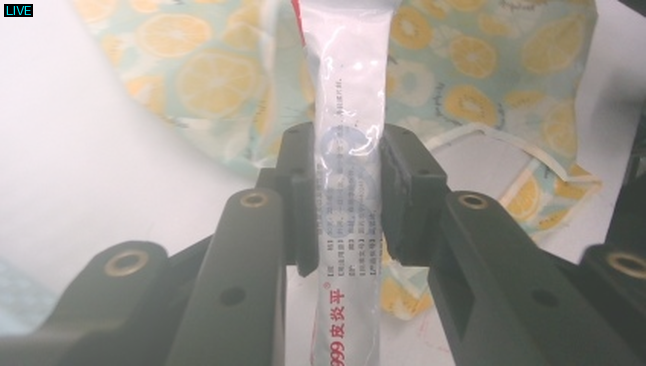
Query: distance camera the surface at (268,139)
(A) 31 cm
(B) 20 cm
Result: (B) 20 cm
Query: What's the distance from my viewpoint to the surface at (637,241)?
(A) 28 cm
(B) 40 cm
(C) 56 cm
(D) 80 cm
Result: (A) 28 cm
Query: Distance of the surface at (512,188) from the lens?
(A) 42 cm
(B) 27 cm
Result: (B) 27 cm
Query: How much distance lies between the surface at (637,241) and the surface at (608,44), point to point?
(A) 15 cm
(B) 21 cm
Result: (B) 21 cm
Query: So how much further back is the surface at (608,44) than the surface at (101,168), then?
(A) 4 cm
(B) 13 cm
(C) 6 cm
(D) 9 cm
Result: (B) 13 cm
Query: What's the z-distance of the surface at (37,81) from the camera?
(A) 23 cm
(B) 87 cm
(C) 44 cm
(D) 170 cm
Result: (A) 23 cm
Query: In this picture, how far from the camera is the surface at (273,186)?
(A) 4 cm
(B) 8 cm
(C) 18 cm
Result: (B) 8 cm
